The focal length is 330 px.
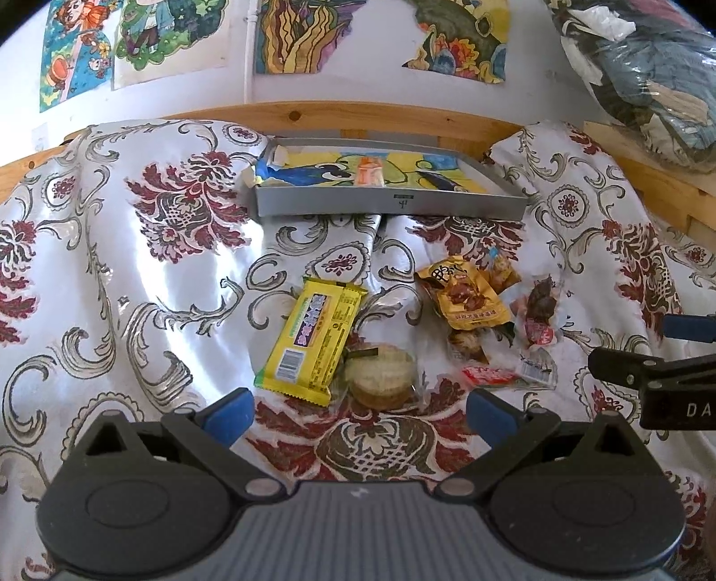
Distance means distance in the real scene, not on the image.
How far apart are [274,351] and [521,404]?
187 mm

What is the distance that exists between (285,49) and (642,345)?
71.5 cm

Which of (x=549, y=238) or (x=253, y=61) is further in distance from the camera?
(x=253, y=61)

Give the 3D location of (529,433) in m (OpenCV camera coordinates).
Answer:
(0.045, 0.033, 0.077)

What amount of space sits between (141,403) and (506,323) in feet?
0.987

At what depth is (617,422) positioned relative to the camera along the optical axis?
0.227 ft

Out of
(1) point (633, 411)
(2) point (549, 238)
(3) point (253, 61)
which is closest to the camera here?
(1) point (633, 411)

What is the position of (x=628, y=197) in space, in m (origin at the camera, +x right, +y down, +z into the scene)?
(0.361, -0.153, 0.321)

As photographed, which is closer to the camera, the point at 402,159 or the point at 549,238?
the point at 549,238

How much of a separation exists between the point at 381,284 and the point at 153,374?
8.26 inches

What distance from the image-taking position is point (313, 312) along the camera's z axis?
0.267 meters

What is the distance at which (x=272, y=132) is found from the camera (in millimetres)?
510

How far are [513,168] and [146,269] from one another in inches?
19.96

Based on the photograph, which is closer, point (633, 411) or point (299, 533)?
point (299, 533)

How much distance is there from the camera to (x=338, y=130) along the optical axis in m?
0.531

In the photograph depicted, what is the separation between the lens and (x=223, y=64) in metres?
0.466

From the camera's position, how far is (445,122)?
0.544 meters

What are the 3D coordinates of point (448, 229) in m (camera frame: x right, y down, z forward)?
(0.103, -0.095, 0.375)

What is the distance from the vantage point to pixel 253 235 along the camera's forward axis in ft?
1.160

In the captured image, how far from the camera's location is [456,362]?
0.262 m

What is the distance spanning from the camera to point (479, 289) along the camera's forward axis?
304 millimetres

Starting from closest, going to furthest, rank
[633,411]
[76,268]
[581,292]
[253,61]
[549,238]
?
[633,411], [76,268], [581,292], [549,238], [253,61]

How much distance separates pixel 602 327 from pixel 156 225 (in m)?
0.478
